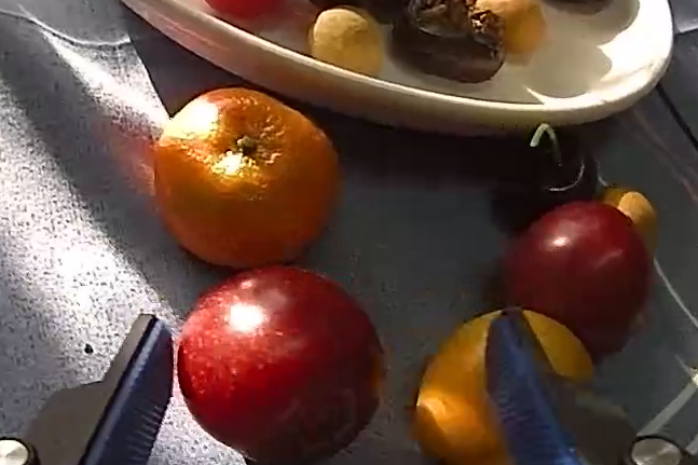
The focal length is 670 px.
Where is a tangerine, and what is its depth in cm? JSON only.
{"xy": [245, 177], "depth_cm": 14.1}
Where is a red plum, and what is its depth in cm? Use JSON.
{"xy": [274, 364], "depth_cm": 10.9}
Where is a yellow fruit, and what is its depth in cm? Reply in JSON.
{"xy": [459, 407], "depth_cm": 12.0}
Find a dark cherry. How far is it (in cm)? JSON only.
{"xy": [550, 175], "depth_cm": 17.6}
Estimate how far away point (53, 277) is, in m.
0.142
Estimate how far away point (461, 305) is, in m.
0.167
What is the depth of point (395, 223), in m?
0.179
